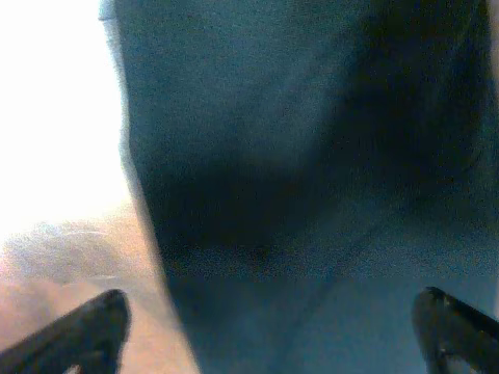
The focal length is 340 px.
Q1. Please estimate how far the black fabric at <315, 151> lies ahead of the gripper tips along its pointing axis. I need it in inches.
A1. approx. 1.7 inches

Q2. As seen by the hand camera, should the hand move up or down to line up on the black fabric at <315, 151>?
A2. up

Q3. The black fabric at <315, 151>: left or right of the hand?
A3. right

